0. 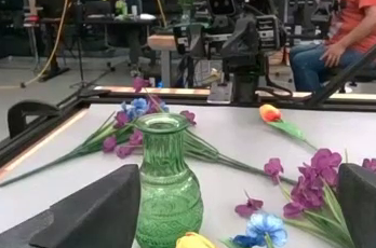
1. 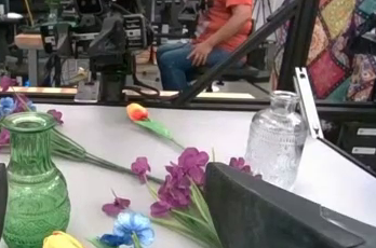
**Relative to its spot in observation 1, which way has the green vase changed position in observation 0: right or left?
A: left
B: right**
B

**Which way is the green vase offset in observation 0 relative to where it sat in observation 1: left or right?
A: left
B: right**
B

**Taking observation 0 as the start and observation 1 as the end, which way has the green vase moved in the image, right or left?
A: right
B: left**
B

